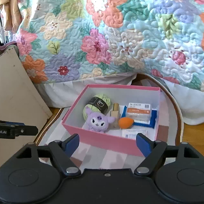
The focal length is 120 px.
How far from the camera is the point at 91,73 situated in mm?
496

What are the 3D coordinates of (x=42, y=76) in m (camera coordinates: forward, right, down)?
(0.497, -0.274, -0.119)

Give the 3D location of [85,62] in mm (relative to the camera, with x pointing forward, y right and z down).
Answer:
(481, -68, -164)

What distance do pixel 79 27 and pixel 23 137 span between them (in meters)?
0.53

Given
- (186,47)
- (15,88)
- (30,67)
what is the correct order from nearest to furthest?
(186,47) < (15,88) < (30,67)

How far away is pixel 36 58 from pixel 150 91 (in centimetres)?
47.0

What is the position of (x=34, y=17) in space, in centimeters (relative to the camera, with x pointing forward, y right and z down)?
(37.6, -30.7, -38.2)

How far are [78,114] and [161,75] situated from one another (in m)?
0.31

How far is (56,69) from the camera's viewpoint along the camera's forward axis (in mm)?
483

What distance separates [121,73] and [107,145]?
10.54 inches

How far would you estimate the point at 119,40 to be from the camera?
0.32 metres

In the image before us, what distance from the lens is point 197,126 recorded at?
1.101 ft

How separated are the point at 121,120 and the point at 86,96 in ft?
0.55

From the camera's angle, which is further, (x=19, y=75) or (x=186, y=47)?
(x=19, y=75)

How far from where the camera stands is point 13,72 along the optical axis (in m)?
0.36

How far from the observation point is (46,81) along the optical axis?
52.0cm

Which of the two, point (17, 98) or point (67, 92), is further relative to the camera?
point (67, 92)

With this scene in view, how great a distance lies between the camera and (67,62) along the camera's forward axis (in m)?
0.47

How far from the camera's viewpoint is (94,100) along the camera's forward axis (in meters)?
0.45

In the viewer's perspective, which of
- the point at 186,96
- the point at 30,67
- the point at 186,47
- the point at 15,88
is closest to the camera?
the point at 186,47

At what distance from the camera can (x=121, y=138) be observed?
0.898ft

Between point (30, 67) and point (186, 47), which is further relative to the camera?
point (30, 67)

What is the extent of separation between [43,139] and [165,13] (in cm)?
60.5
